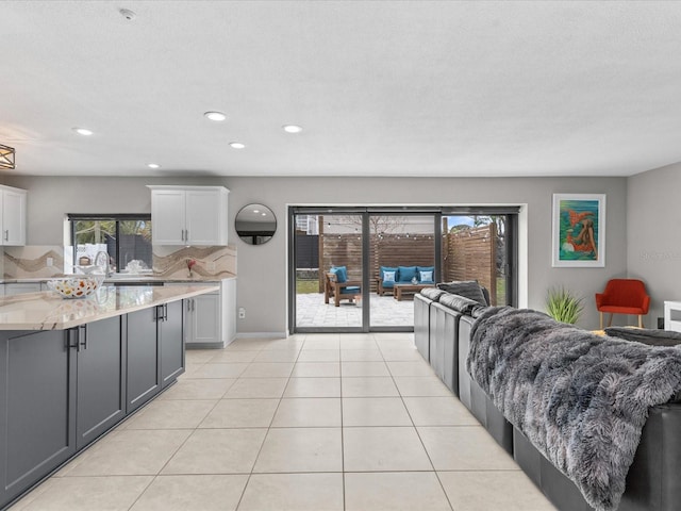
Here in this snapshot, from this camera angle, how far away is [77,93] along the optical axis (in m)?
2.64

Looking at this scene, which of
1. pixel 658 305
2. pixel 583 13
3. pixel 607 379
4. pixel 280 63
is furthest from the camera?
pixel 658 305

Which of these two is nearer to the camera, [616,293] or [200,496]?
[200,496]

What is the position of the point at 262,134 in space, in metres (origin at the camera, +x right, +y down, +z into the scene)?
(-0.74, -1.14, 3.50)

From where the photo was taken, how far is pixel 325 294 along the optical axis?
224 inches

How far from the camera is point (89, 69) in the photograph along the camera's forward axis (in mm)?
2312

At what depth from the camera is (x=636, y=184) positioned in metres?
5.14

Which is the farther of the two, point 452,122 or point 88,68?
point 452,122

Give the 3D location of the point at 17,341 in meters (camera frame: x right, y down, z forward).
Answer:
(-1.51, 0.40, 1.73)

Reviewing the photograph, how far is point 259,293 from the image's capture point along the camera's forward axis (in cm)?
529

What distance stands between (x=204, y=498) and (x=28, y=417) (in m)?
0.93

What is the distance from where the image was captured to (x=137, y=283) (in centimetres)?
475

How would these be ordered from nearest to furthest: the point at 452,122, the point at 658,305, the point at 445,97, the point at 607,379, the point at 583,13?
the point at 607,379 → the point at 583,13 → the point at 445,97 → the point at 452,122 → the point at 658,305

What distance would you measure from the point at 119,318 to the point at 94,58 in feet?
5.25

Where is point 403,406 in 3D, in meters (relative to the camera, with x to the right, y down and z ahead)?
(0.48, 1.15, 2.84)

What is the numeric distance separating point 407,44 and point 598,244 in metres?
4.75

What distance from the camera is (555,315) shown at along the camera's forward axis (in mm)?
5102

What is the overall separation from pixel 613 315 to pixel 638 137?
2.75 meters

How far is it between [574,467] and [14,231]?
656 centimetres

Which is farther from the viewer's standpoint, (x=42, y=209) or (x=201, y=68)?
(x=42, y=209)

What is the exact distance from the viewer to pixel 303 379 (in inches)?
137

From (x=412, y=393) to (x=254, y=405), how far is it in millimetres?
1286

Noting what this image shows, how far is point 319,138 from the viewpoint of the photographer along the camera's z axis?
3.61m
